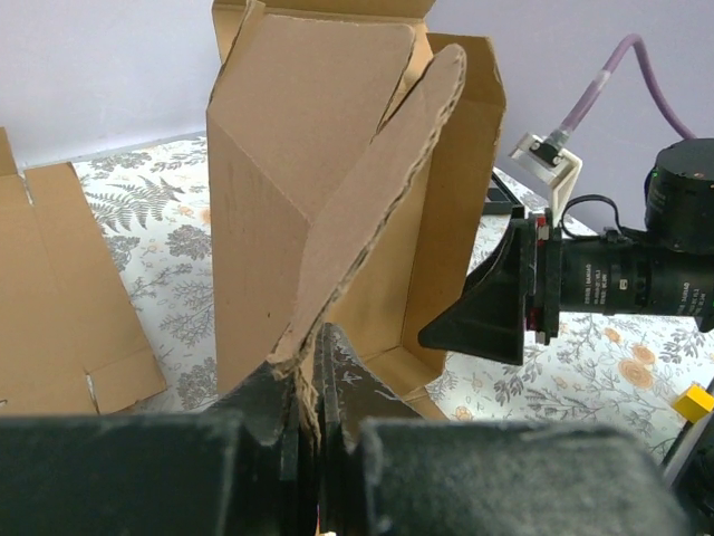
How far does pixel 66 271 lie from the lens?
0.469m

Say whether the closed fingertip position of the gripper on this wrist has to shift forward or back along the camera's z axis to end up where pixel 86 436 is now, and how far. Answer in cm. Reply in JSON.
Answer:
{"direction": "back", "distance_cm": 11.7}

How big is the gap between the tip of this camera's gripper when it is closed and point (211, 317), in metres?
0.360

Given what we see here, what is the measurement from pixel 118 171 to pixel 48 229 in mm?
142

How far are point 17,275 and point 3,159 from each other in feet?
0.589

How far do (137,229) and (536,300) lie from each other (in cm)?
43.7

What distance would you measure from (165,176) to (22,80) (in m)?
0.191

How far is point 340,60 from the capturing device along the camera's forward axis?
155mm

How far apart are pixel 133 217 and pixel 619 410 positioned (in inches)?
23.16

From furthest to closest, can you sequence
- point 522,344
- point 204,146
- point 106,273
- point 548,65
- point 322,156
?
point 548,65 > point 204,146 > point 106,273 > point 522,344 > point 322,156

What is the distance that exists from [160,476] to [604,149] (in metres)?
0.843

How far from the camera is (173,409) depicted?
0.401 m

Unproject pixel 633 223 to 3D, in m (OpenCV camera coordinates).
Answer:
(0.421, -0.067, 0.761)

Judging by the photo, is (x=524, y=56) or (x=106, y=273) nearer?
(x=106, y=273)

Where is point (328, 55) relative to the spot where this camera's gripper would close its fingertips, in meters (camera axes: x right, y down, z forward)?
(0.003, -0.092, 0.014)

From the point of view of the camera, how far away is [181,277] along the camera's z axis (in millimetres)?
510

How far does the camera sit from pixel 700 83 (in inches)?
25.46

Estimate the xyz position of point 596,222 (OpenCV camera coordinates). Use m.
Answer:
(0.381, -0.072, 0.791)

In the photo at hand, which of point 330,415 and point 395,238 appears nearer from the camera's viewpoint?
point 330,415

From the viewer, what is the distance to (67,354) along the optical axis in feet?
1.335

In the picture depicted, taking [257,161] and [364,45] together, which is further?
[257,161]

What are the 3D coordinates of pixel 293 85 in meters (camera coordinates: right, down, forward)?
(-0.023, -0.067, 0.175)

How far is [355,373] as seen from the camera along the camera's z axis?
0.098m

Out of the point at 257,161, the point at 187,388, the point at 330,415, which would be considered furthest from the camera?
the point at 187,388

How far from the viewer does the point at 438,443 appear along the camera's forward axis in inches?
1.28

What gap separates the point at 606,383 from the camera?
0.548m

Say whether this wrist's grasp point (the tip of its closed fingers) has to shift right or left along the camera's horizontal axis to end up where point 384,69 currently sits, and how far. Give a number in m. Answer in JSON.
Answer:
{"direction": "right", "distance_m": 0.020}
